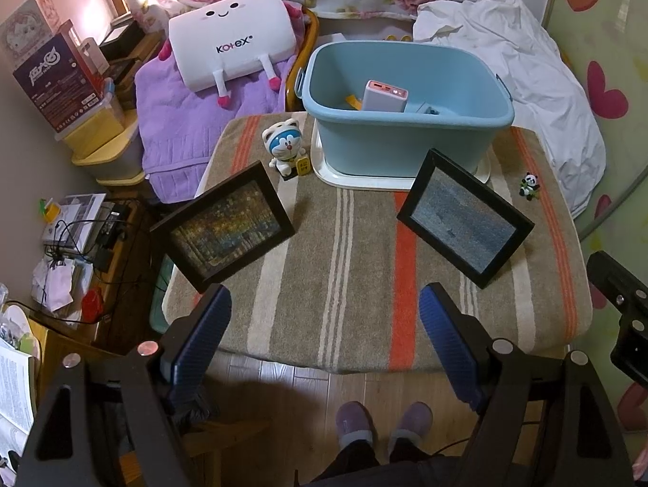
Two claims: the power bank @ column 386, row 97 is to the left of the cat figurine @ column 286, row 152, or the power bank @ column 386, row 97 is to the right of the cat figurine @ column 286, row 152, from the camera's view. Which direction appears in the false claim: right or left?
left
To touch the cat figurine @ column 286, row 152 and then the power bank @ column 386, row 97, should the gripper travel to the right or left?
right
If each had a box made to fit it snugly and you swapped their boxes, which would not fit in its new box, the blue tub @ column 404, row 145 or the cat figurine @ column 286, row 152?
the blue tub
